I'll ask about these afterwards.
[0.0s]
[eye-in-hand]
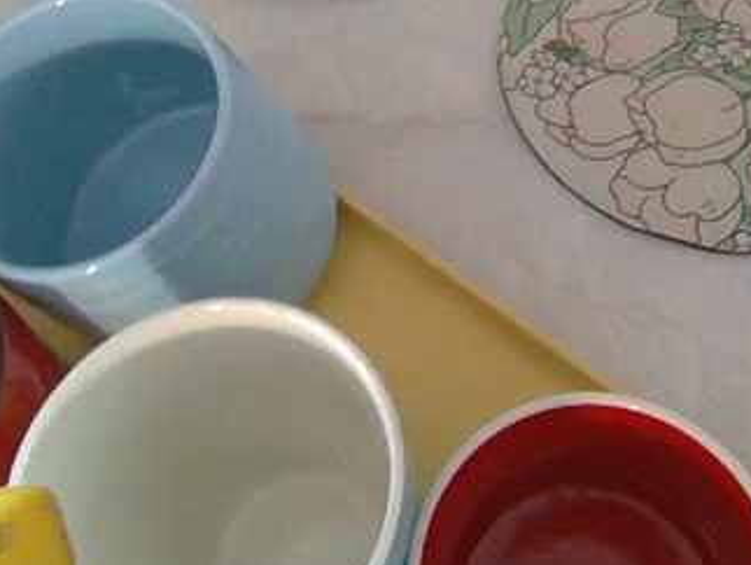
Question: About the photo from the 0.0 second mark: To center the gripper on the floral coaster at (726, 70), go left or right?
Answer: right

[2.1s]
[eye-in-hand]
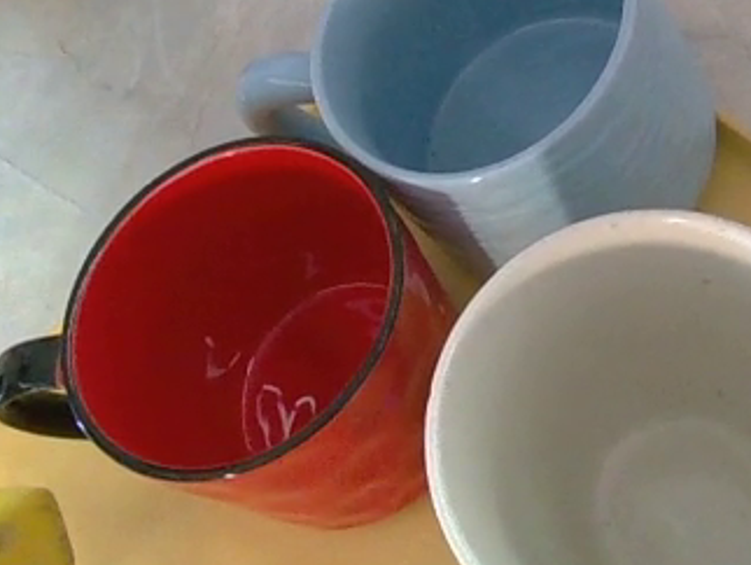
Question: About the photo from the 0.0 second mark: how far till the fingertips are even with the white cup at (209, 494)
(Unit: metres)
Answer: 0.128 meters

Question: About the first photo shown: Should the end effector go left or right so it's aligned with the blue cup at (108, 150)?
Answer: left

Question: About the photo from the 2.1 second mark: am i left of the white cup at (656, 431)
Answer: yes

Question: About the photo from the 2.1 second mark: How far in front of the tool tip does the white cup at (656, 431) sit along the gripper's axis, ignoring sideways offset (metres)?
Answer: 0.132 meters

